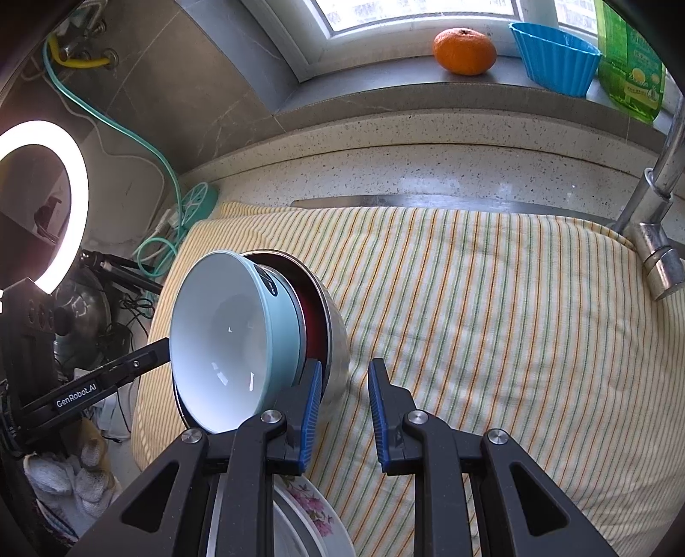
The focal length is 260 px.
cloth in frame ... Yes.
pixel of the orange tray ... Not found.
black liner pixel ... Black liner not found.
